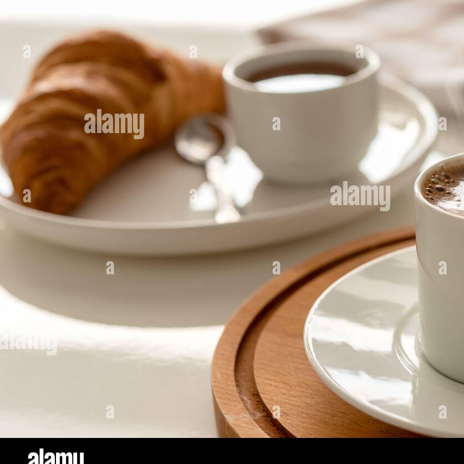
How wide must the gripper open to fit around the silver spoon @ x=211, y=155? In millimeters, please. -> approximately 22 mm
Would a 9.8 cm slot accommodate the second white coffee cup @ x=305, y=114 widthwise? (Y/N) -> Y
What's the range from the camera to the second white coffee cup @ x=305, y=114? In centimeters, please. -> approximately 53.1 cm
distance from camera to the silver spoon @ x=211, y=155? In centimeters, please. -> approximately 58.4 cm
